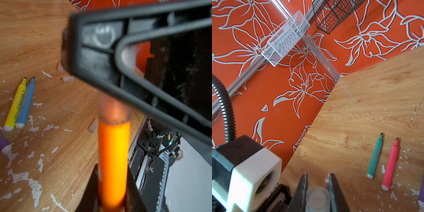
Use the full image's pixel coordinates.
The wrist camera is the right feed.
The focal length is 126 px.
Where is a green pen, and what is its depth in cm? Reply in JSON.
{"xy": [376, 156], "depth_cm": 33.2}
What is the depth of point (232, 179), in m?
0.085
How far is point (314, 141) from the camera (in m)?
0.612
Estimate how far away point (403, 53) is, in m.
0.540
